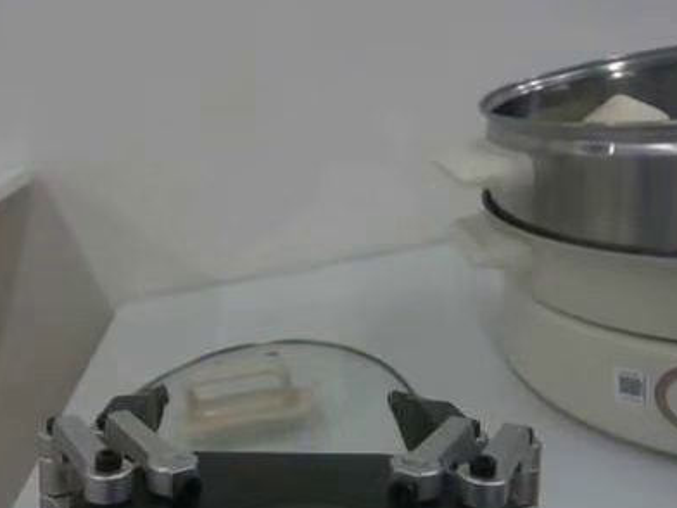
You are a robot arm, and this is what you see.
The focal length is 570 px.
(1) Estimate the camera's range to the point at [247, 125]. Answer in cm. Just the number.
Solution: 69.6
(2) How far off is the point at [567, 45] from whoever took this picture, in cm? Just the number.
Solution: 70.2
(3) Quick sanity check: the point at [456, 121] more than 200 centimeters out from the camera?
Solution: no
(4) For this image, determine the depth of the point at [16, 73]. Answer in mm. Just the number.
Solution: 645
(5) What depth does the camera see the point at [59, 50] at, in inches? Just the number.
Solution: 25.3
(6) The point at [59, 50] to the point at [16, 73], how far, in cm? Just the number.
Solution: 6.3
